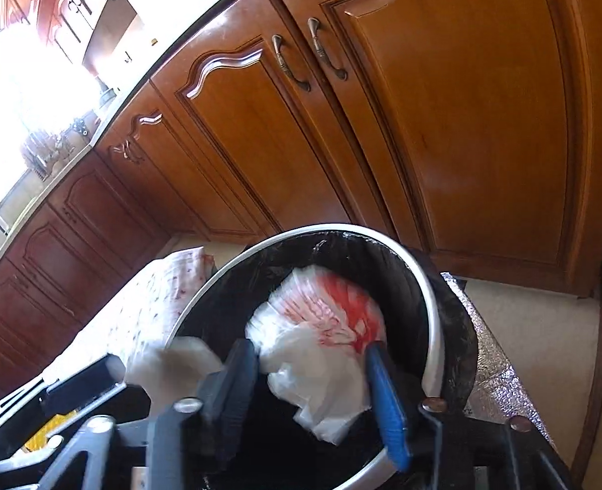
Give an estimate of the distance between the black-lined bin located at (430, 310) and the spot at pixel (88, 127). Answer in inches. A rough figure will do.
80 in
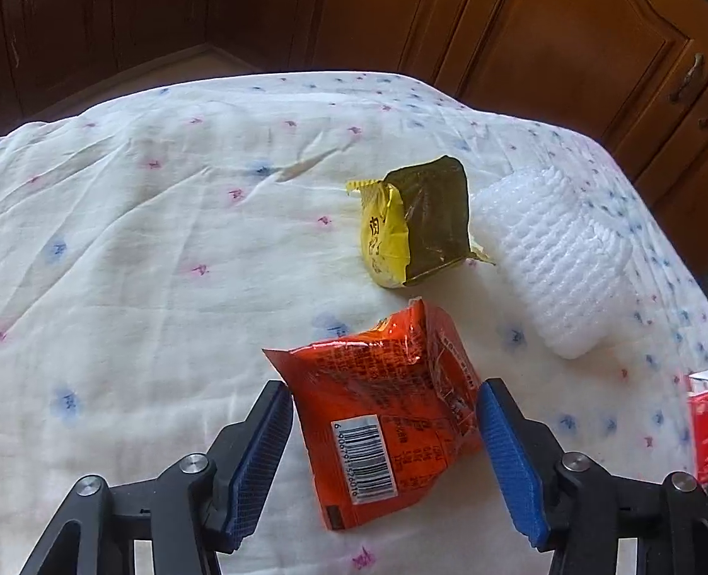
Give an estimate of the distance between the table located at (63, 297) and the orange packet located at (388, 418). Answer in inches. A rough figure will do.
6 in
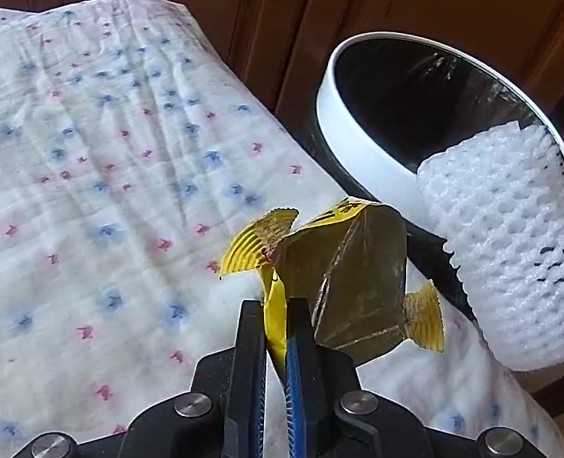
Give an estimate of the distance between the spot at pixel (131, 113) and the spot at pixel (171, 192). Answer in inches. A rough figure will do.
3 in
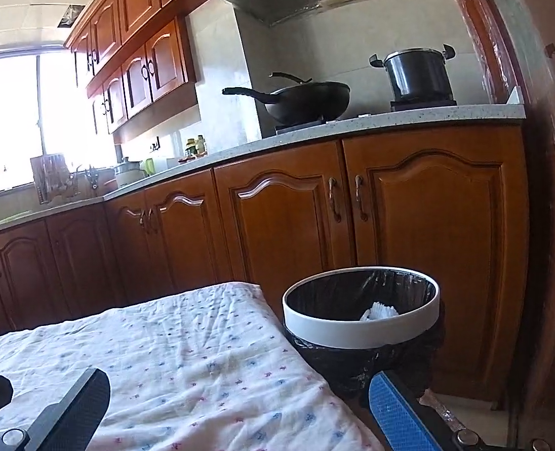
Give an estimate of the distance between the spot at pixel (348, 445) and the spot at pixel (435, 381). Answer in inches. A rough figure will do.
29 in
